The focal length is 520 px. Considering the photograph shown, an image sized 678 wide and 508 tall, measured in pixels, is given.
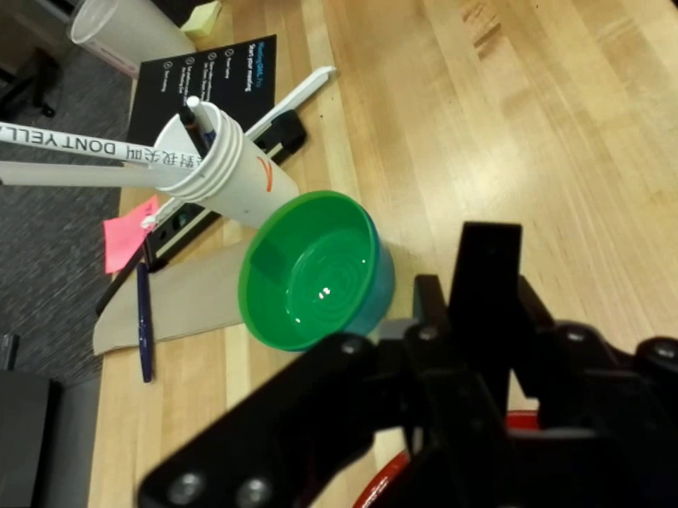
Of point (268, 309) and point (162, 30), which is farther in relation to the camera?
point (162, 30)

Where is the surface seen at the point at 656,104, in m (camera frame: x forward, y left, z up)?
(0.319, -0.205, 0.096)

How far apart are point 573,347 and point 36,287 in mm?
2954

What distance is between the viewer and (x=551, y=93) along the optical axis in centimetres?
36.8

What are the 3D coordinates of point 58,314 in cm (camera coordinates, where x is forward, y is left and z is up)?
(243.5, 124.8, -27.1)

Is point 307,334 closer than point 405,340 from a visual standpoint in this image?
No

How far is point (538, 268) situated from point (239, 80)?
0.400 m

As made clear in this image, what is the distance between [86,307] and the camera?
2.326 meters

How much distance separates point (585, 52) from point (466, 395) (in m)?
0.357

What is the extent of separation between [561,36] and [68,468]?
2211 mm

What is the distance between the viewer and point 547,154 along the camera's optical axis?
0.352m

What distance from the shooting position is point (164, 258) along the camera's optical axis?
550mm

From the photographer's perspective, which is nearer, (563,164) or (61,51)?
(563,164)

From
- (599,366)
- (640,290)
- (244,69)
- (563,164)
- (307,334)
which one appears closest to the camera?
(599,366)

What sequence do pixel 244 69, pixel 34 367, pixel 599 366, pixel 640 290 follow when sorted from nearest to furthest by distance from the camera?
1. pixel 599 366
2. pixel 640 290
3. pixel 244 69
4. pixel 34 367

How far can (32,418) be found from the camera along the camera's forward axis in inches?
80.63

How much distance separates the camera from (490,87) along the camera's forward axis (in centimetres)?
40.1

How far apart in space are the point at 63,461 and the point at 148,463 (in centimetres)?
187.7

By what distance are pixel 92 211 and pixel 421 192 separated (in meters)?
2.538

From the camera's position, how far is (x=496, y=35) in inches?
16.38

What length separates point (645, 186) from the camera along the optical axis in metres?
0.305

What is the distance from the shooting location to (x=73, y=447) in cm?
203.5

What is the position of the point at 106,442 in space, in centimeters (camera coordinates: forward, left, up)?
(51.5, 22.1, -18.0)
